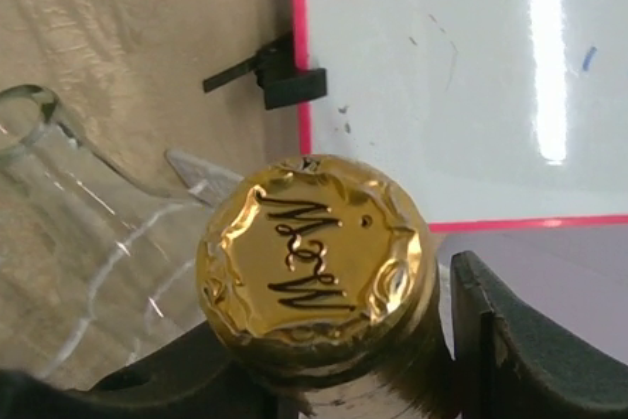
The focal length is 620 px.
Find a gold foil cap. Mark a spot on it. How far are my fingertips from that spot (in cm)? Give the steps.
Where the fingertips would meet: at (379, 261), depth: about 15.0 cm
Gold foil cap: at (313, 252), depth: about 8.6 cm
Ahead = object depth - fingertip depth = 8.6 - 15.0 = -6.4 cm
Right of the fingertips: about -0.9 cm
Down from the fingertips: about -0.8 cm
Total distance = sqrt(ahead^2 + right^2 + down^2) = sqrt((-6.4)^2 + (-0.9)^2 + (-0.8)^2) = 6.5 cm
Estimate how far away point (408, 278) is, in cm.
8.5
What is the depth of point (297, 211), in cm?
8.9
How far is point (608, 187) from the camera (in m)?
0.344
